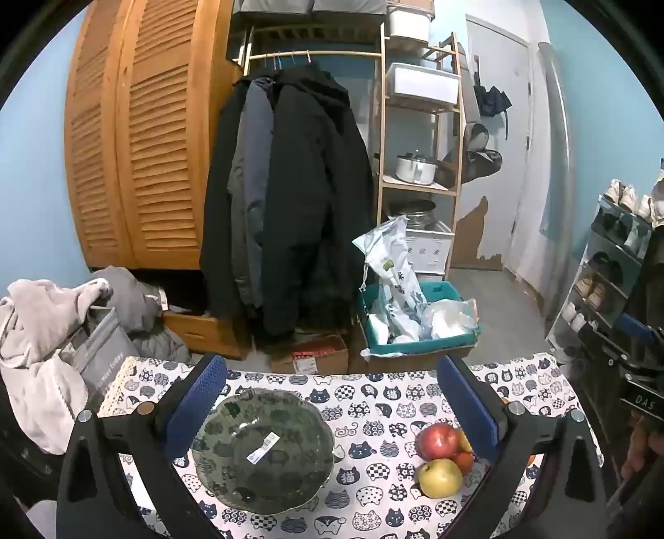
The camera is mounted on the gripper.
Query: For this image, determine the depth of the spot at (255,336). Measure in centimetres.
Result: Approximately 101.6 cm
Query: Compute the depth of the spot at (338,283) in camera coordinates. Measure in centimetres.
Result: Approximately 74.4 cm
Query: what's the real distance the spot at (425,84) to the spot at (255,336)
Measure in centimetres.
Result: Approximately 112.7 cm
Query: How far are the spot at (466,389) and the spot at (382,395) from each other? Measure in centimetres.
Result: Approximately 43.7 cm
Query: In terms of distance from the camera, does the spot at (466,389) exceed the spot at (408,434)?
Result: Nope
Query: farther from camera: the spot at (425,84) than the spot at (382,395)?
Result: Yep
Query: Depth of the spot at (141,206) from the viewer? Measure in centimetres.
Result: Approximately 64.9 cm
